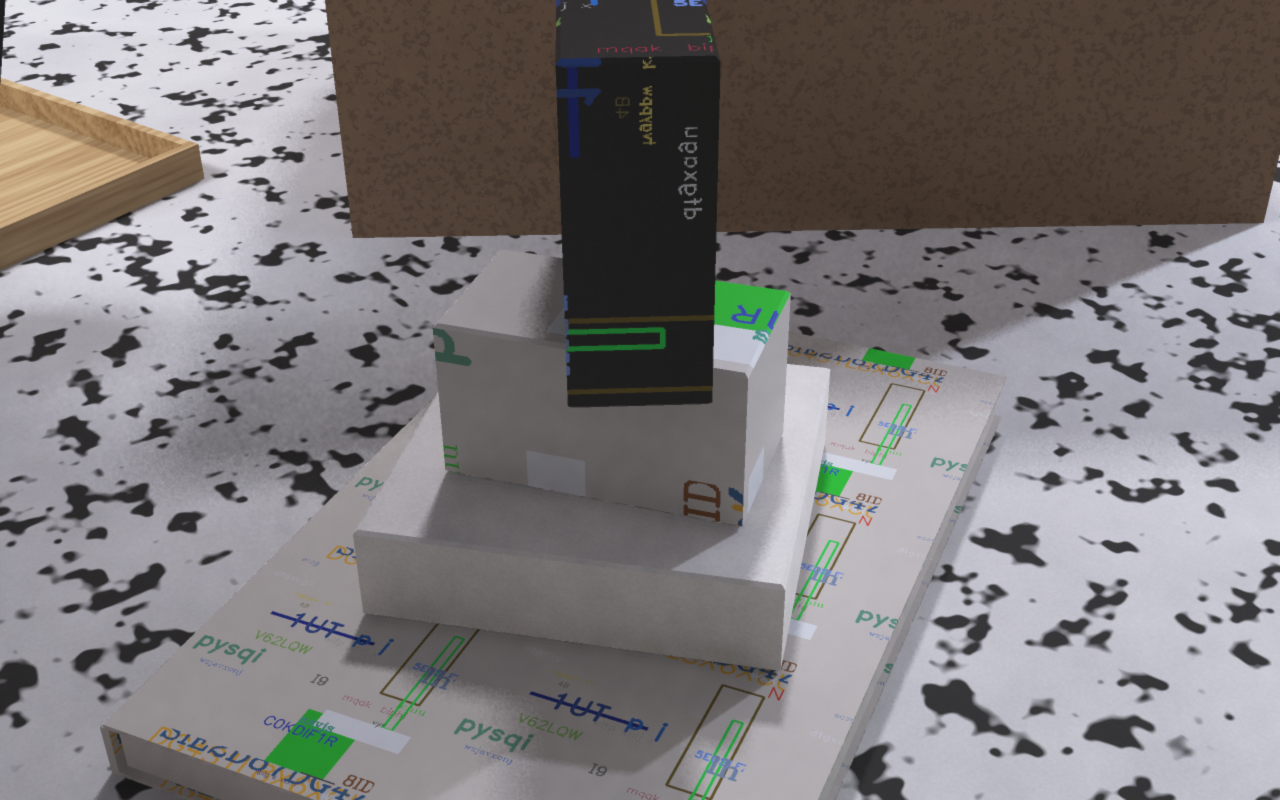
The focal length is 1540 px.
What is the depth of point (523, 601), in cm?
31.3
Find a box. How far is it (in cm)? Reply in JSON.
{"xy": [638, 199], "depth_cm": 26.0}
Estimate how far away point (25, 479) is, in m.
0.390
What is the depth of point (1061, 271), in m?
0.481
